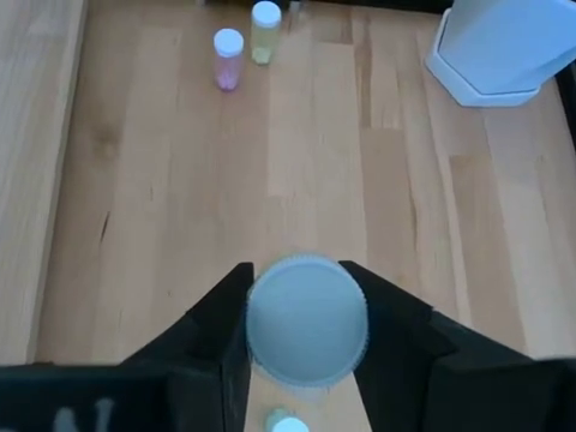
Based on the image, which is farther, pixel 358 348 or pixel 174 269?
pixel 174 269

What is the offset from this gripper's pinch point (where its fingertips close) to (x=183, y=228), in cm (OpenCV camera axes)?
(-9.8, -0.6, 23.7)

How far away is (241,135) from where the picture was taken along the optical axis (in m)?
0.386

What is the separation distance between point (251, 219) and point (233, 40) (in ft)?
0.537

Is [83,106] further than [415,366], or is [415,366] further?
[83,106]

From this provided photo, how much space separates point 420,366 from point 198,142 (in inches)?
13.58

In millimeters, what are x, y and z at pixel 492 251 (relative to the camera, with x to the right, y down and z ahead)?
(197, 34, 389)

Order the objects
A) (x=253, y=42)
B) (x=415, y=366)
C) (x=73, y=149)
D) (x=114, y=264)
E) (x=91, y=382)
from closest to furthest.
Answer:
(x=91, y=382) → (x=415, y=366) → (x=114, y=264) → (x=73, y=149) → (x=253, y=42)

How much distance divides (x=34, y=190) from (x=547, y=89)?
54.7 cm

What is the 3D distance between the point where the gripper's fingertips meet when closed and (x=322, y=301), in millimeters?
29

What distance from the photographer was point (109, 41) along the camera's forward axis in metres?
0.396

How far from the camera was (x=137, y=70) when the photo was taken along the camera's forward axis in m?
0.390

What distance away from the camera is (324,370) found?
0.080 metres

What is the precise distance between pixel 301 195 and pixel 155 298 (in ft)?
0.537

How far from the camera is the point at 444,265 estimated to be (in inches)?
14.82

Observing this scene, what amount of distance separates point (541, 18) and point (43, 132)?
42.0cm

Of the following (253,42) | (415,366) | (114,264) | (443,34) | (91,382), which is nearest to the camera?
(91,382)

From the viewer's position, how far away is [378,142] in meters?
0.409

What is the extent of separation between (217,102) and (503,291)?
332 mm

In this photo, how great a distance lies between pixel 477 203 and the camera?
15.90 inches

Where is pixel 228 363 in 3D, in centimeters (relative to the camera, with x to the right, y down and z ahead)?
(-1.0, 2.4, 6.2)

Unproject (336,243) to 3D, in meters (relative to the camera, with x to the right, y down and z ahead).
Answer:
(0.044, 0.025, 0.366)

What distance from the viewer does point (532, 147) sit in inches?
17.24

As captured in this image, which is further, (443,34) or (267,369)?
(443,34)

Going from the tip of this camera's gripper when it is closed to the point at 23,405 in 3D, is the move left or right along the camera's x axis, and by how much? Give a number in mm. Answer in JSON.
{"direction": "left", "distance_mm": 26}

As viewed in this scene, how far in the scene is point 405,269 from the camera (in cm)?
36.9

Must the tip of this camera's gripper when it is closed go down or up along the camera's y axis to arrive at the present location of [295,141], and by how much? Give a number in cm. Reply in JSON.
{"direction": "up", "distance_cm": 9.4}
